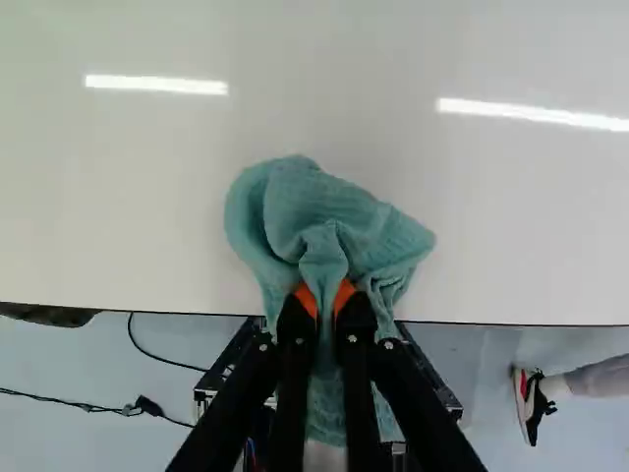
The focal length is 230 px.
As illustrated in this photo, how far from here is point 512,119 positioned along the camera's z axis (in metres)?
0.192

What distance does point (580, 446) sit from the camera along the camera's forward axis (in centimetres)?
110.5

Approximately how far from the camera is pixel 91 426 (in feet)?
3.599

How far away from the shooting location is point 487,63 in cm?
18.6

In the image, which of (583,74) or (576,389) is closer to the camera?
(583,74)

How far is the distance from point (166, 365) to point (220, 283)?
3.780 feet

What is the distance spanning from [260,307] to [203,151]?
142 millimetres

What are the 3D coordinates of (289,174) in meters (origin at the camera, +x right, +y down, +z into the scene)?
(-0.024, -0.051, 0.169)

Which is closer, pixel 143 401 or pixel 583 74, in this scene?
pixel 583 74

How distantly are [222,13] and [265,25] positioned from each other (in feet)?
0.116

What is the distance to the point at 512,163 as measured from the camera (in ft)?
0.648

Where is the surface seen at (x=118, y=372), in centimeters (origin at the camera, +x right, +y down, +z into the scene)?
(-93.6, 58.2, 105.1)

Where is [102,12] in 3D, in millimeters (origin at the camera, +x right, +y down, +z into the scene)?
(-180, -190, 179)

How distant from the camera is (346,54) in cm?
18.4

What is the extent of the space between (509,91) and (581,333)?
1402mm

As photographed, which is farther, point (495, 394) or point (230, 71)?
point (495, 394)

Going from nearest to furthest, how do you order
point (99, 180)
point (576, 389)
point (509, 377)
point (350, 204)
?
point (350, 204)
point (99, 180)
point (576, 389)
point (509, 377)

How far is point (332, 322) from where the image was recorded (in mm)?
142

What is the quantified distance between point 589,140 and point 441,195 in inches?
5.44

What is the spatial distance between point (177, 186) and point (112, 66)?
4.27 inches

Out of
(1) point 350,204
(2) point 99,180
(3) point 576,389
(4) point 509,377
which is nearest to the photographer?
(1) point 350,204

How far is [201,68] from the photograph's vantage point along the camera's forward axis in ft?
0.608

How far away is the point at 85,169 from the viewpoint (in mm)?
195
